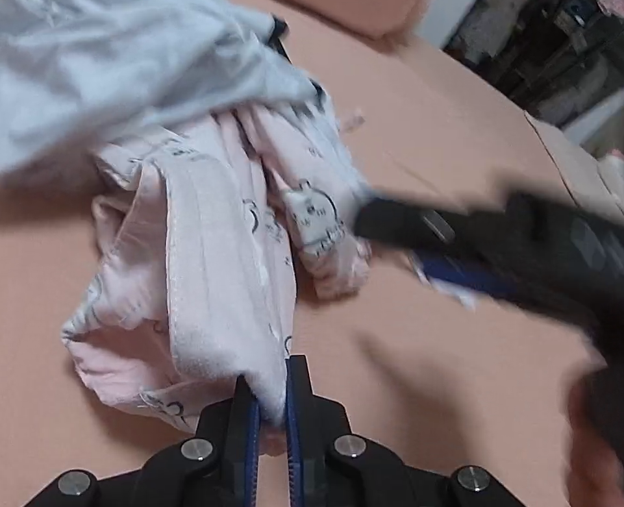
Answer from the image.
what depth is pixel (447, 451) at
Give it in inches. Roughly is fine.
Its depth is about 9 inches.

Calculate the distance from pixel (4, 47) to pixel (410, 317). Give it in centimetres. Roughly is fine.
Just about 33 centimetres.

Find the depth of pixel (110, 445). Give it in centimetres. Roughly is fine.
15 centimetres.

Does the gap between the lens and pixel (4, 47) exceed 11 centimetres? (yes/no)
yes

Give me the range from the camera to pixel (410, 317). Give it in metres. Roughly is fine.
It's about 0.29 metres away.

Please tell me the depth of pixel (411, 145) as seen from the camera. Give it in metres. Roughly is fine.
0.49 metres.

